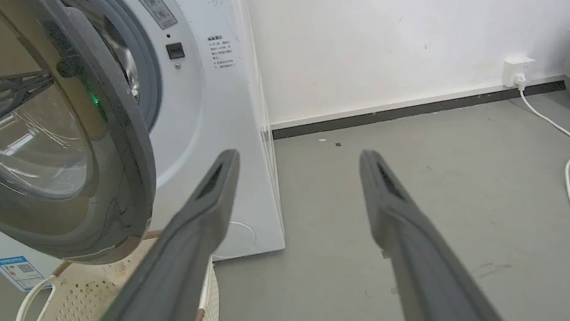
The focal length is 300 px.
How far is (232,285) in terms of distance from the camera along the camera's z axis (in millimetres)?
665

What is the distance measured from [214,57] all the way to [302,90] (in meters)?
0.609

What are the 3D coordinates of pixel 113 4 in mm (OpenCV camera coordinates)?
(-231, -209, 395)

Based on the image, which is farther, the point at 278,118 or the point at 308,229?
the point at 278,118

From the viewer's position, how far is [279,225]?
2.102ft

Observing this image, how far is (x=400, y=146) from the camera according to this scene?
3.186 ft

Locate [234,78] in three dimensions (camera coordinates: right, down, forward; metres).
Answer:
(-0.076, -0.122, 0.448)

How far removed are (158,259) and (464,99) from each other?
124.9cm

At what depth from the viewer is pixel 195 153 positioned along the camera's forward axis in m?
0.520

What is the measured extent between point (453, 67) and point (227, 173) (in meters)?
1.150

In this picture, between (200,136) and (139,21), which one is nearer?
(139,21)

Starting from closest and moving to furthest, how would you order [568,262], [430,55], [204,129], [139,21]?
[139,21], [204,129], [568,262], [430,55]

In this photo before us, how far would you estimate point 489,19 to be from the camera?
93.0 cm

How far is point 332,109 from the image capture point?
105.8 centimetres

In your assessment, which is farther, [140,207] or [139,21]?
[139,21]

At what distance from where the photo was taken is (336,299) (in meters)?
0.602

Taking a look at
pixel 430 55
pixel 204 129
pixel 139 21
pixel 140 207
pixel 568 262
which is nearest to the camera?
pixel 140 207

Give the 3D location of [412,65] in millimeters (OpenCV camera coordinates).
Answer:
(433, -324, 996)

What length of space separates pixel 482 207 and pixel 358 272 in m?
0.357

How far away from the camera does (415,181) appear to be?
831 mm

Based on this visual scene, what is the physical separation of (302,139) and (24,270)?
82.7cm

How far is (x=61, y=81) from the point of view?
0.251m

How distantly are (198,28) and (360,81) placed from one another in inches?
28.24
